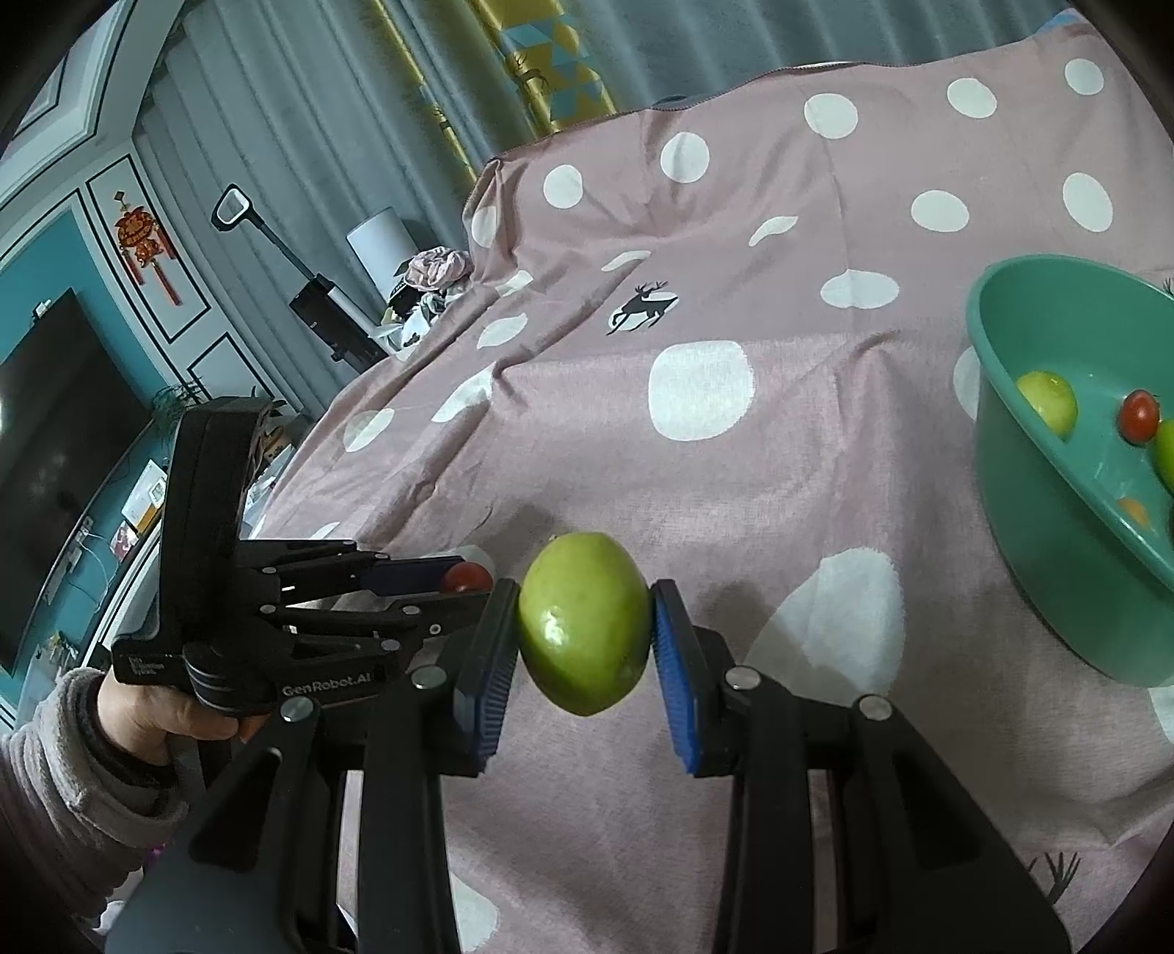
Using a depth slice that isolates whichever of the cherry tomato at (467, 577) and the green fruit at (585, 604) is nearer, would the slice exclude the green fruit at (585, 604)?
No
Suppose both were swapped for identical balls at the same spots. Which ball would appear larger, the cherry tomato at (467, 577) or the green fruit at (585, 604)?
The green fruit
